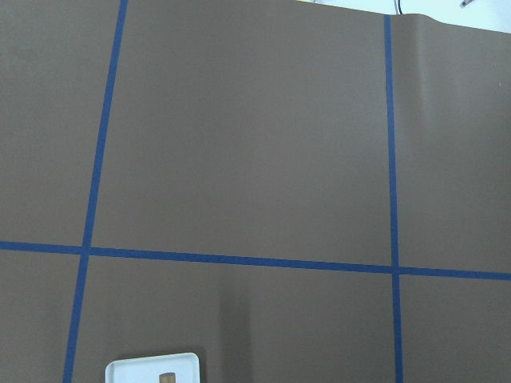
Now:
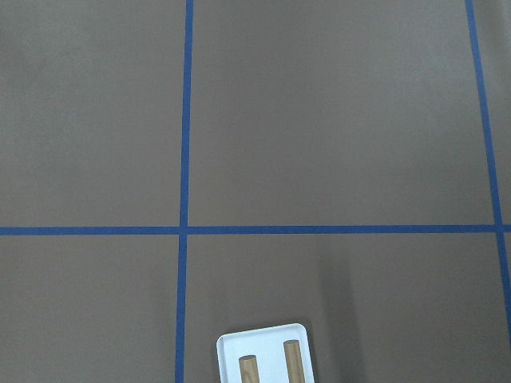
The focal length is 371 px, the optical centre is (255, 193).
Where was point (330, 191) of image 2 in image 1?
[239, 222]
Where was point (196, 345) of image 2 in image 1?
[84, 370]
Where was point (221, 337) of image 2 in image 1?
[112, 363]
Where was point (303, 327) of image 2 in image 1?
[197, 357]
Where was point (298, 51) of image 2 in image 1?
[222, 84]
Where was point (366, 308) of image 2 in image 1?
[262, 340]
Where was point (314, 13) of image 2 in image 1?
[242, 50]
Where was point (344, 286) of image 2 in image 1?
[242, 317]
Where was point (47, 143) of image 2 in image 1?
out of view
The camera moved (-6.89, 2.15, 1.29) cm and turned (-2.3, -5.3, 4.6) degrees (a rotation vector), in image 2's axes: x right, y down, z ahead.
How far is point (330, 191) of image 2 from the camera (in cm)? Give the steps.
Match in image 1: (239, 222)
Lens distortion: small
Without the rotation = (239, 222) rotated by (2.3, 5.3, -4.6) degrees = (275, 207)
Shift in x = 275 - 330 = -55 px
Pixels from centre = 275 - 255 = 20 px
Depth = (focal length * move right - pixels from centre * move ahead) / shift = (371 * (-6.89) - 20 * 1.29) / (-55) = (-2556.19 - 25.8) / (-55) = -2581.99 / (-55) = 46.9 cm
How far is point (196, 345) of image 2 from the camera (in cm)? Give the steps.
Match in image 1: (84, 370)
Lens distortion: small
Without the rotation = (84, 370) rotated by (2.3, 5.3, -4.6) degrees = (140, 357)
Shift in x = 140 - 196 = -56 px
Pixels from centre = 140 - 255 = -115 px
Depth = (focal length * move right - pixels from centre * move ahead) / shift = (371 * (-6.89) - (-115) * 1.29) / (-56) = (-2556.19 - (-148.35)) / (-56) = -2407.84 / (-56) = 43.0 cm
